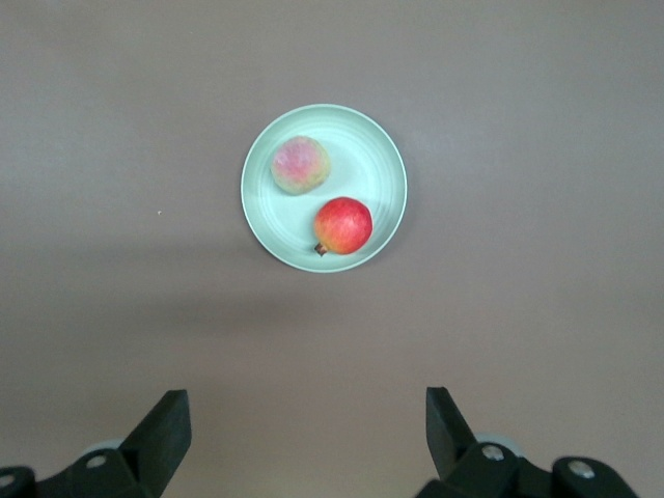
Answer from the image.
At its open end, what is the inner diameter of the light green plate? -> 21.1 cm.
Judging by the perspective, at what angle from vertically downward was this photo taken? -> 8 degrees.
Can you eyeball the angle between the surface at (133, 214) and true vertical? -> 90 degrees.
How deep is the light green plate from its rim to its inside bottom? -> 1.7 cm.
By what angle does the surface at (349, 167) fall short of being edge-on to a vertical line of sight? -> 89 degrees.
